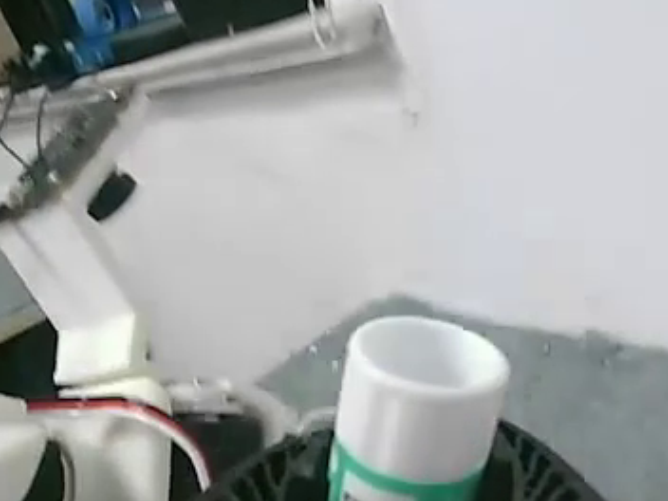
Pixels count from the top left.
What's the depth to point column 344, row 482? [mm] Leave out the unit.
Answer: 117
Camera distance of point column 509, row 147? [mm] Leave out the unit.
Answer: 662
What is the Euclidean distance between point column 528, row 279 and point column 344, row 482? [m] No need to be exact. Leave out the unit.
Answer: 0.62
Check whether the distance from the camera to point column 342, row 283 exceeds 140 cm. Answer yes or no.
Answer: no
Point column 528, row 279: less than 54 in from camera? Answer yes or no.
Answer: yes
